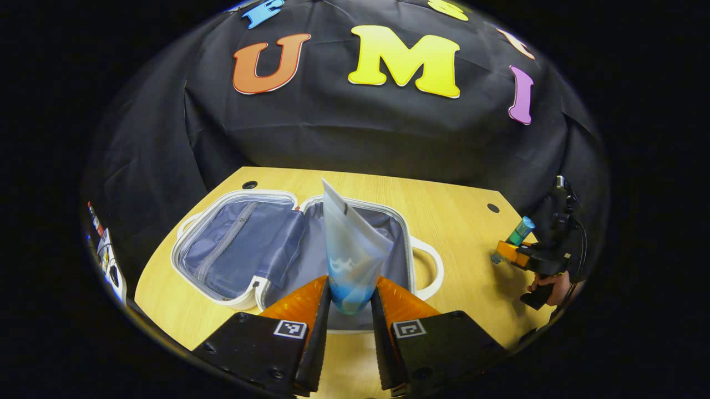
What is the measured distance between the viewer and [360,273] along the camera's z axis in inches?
3.57

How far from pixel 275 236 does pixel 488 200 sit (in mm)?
686

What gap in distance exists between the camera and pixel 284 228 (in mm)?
275

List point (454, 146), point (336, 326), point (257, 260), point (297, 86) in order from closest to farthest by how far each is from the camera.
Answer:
1. point (336, 326)
2. point (257, 260)
3. point (297, 86)
4. point (454, 146)

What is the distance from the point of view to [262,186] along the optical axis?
0.500 meters

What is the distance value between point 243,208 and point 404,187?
1.533 ft

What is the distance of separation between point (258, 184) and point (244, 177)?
0.103 metres

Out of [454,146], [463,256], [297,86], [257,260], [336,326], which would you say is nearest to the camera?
[336,326]

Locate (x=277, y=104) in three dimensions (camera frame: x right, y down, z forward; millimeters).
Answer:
(-249, -357, 449)

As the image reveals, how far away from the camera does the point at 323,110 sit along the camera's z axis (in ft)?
1.528

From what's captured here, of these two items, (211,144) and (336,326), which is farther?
(211,144)

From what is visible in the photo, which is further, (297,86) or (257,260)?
(297,86)

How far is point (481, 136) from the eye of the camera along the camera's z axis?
1.498ft

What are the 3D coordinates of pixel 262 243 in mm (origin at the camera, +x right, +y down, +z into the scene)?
(-161, 84, 271)

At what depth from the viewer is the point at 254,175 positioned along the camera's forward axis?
21.91 inches

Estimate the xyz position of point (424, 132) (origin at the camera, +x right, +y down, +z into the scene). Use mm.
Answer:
(222, -247, 486)

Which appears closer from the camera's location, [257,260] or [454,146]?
[257,260]

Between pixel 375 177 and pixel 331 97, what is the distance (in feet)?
1.097

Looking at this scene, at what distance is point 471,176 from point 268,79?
830 mm

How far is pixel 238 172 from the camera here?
1.872ft

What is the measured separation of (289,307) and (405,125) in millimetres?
555

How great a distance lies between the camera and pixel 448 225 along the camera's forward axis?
0.409 metres

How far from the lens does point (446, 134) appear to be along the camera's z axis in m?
0.479
